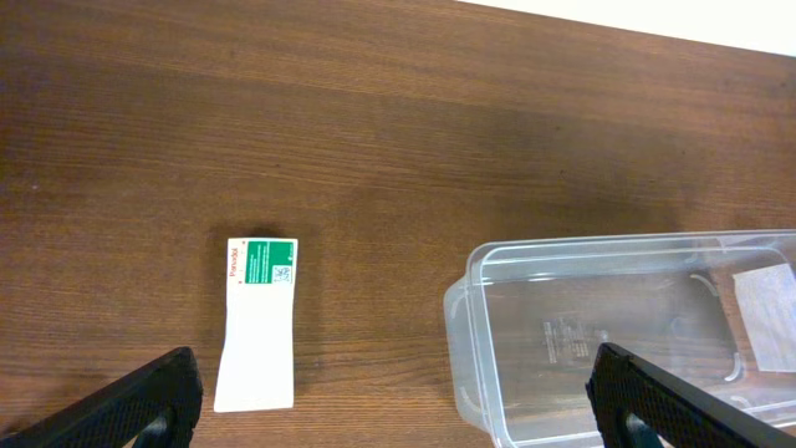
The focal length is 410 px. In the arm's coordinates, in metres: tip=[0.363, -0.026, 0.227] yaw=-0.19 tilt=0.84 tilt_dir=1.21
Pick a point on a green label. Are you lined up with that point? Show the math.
Green label: pixel (269, 254)
Spot straight below the gripper: (340, 376)
Offset right in the picture ≈ -0.059 m
Offset up in the picture ≈ 0.085 m
Picture right, in the arm's axes = (cos(yaw), sin(yaw)) = (cos(-0.19), sin(-0.19)) = (0.982, -0.189)
Picture up, in the arm's axes = (-sin(yaw), cos(yaw)) = (0.189, 0.982)
Move = offset right × picture right + offset up × picture up = -0.059 × (0.982, -0.189) + 0.085 × (0.189, 0.982) = (-0.042, 0.095) m
Goal = tip + move = (0.363, -0.026) + (-0.042, 0.095) = (0.321, 0.069) m
Distance to move = √((-0.042)² + 0.095²) = 0.104 m
Lined up (within 0.02 m)? 0.104 ≥ 0.02, so no
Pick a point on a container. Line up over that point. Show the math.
Container: pixel (684, 296)
Spot straight below the gripper: (340, 376)
Offset right in the picture ≈ 0.336 m
Offset up in the picture ≈ 0.076 m
Picture right, in the arm's axes = (cos(yaw), sin(yaw)) = (cos(-0.19), sin(-0.19)) = (0.982, -0.189)
Picture up, in the arm's axes = (-sin(yaw), cos(yaw)) = (0.189, 0.982)
Move = offset right × picture right + offset up × picture up = 0.336 × (0.982, -0.189) + 0.076 × (0.189, 0.982) = (0.344, 0.011) m
Goal = tip + move = (0.363, -0.026) + (0.344, 0.011) = (0.707, -0.015) m
Distance to move = √(0.344² + 0.011²) = 0.344 m
Lined up before moving (within 0.02 m)? 0.344 ≥ 0.02, so no
